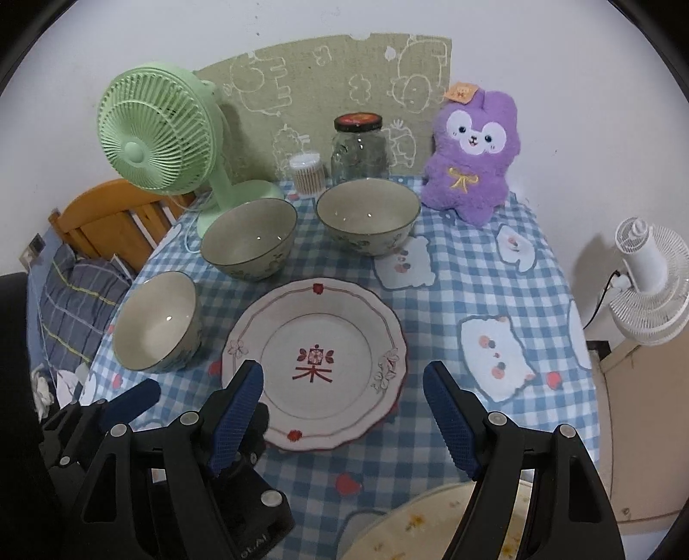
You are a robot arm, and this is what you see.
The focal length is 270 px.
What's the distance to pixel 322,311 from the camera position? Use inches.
11.3 inches
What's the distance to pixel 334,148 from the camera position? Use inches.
14.0 inches
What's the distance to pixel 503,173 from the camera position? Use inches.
12.2 inches
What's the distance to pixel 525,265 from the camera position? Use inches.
11.9 inches
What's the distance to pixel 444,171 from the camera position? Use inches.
13.3 inches
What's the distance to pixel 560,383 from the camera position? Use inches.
8.2 inches
